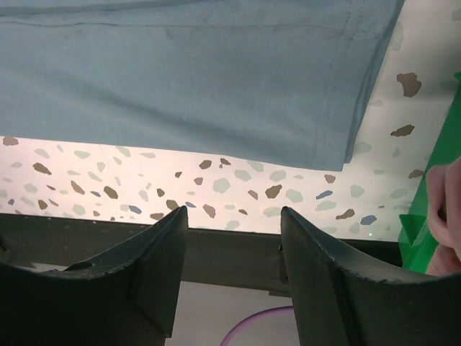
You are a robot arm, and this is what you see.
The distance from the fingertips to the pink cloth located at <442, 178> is 10.1 centimetres.
